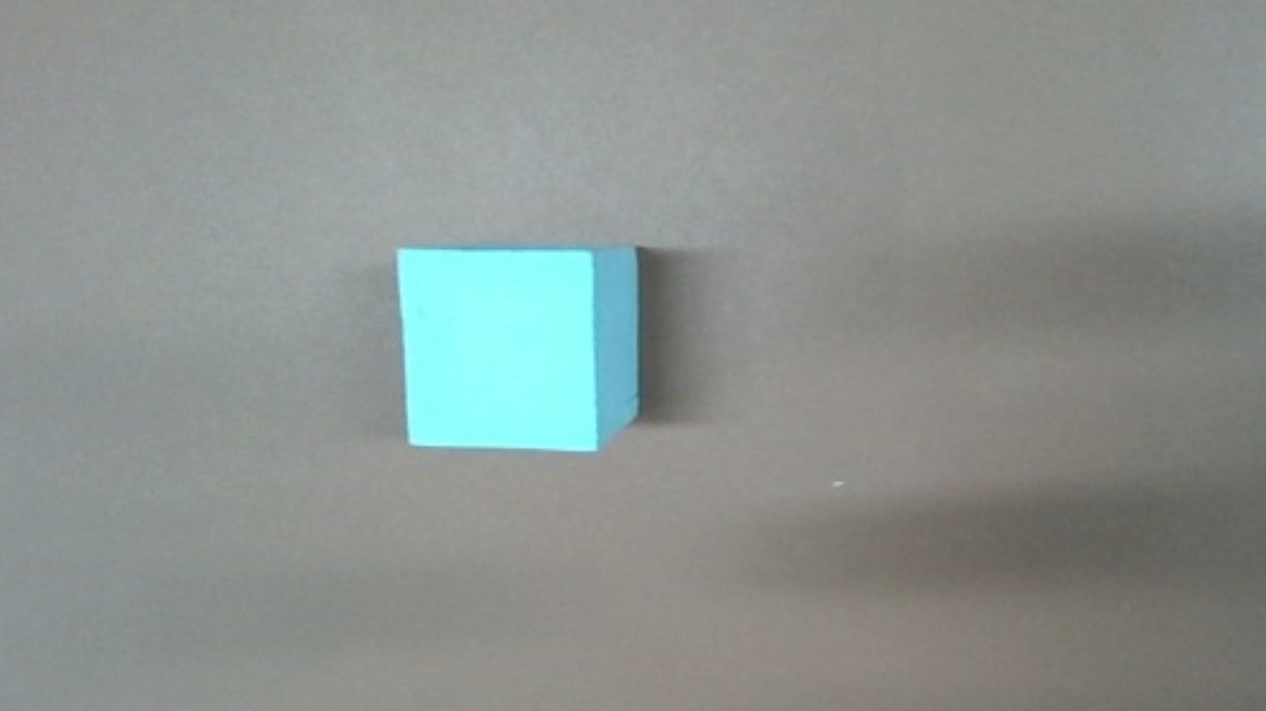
Could you tell me the width of the light blue matte cube in cm? No need to be exact.

7 cm.

How far away does the light blue matte cube sit from the point where this was shot in cm? No need to be exact.

29 cm.

